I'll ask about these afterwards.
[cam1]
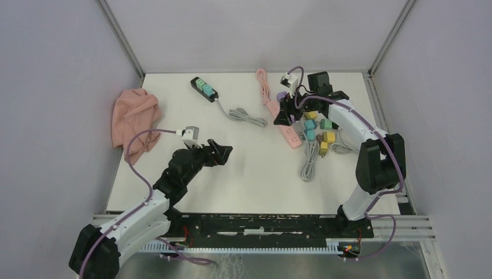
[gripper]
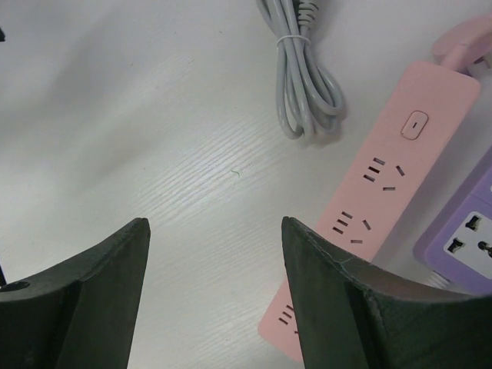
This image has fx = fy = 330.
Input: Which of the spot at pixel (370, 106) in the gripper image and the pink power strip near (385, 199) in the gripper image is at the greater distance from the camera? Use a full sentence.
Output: Comparing the pink power strip near (385, 199) in the gripper image and the spot at pixel (370, 106) in the gripper image, the more distant object is the spot at pixel (370, 106) in the gripper image.
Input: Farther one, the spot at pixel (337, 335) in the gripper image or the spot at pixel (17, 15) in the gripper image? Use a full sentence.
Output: Out of the spot at pixel (337, 335) in the gripper image and the spot at pixel (17, 15) in the gripper image, the one further from the camera is the spot at pixel (17, 15) in the gripper image.
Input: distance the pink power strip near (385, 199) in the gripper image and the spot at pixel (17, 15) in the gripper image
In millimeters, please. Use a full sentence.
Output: The real-world distance between the pink power strip near (385, 199) in the gripper image and the spot at pixel (17, 15) in the gripper image is approximately 475 mm.
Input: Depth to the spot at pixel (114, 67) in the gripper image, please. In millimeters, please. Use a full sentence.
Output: In camera coordinates, the spot at pixel (114, 67) in the gripper image has a depth of 353 mm.
